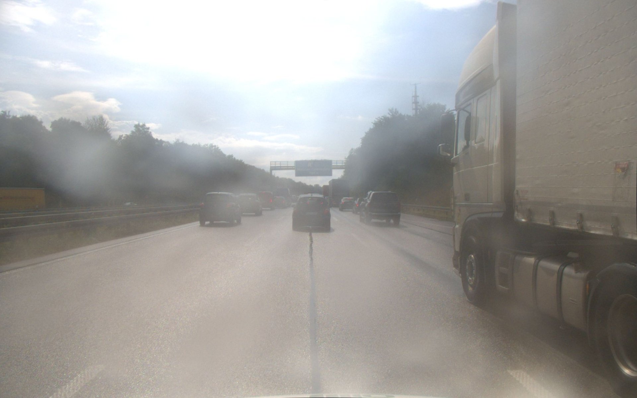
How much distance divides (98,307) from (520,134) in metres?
5.99

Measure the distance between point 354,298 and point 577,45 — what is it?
4682 mm

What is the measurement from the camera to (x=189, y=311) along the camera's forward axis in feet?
22.7

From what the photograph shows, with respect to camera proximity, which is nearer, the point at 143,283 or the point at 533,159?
the point at 533,159

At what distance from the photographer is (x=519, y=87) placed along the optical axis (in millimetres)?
6646

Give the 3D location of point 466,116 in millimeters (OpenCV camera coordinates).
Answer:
(2285, -1204, 8550)

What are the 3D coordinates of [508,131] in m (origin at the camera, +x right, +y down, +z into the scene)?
(2.24, -0.74, 6.49)

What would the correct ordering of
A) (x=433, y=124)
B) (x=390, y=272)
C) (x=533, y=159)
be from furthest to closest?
(x=433, y=124)
(x=390, y=272)
(x=533, y=159)

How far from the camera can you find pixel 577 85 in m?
4.84

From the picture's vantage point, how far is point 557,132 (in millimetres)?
5311

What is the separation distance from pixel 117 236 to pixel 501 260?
15.3 metres

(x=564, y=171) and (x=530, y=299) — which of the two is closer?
(x=564, y=171)

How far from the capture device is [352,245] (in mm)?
17012

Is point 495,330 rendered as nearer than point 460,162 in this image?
Yes

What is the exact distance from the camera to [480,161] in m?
7.64

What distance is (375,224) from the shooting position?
29.0m

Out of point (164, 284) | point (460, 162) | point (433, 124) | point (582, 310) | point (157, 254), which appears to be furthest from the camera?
point (433, 124)

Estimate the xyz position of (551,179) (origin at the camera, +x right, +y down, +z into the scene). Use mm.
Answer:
(2277, -154, 5357)

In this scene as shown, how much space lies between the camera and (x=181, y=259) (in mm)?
12936

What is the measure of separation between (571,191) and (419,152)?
218 feet

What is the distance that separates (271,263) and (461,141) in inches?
216

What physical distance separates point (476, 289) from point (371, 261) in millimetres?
4949

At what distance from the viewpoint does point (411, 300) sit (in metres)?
7.88
